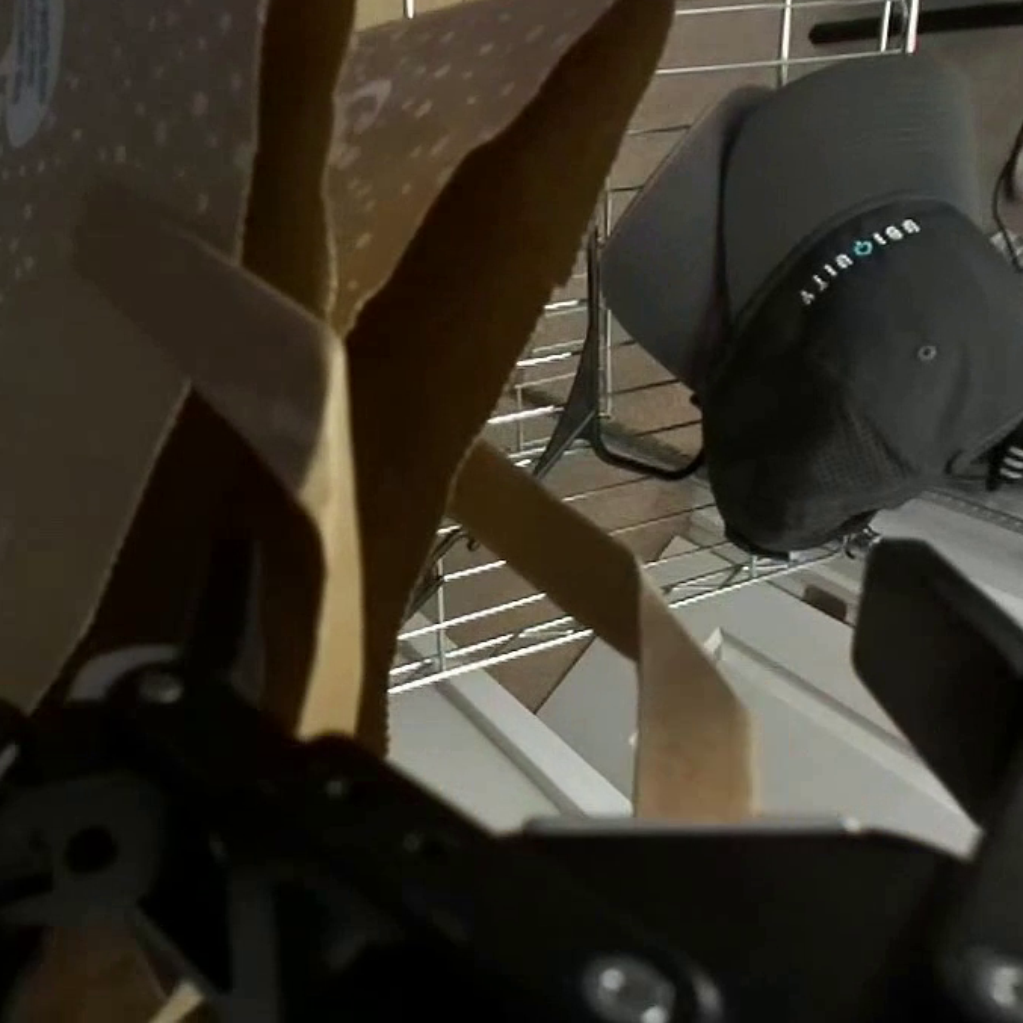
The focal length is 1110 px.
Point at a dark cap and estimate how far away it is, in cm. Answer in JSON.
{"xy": [813, 287], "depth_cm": 59.7}
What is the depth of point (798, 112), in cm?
59.2
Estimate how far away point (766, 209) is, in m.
0.606
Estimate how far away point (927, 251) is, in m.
0.582
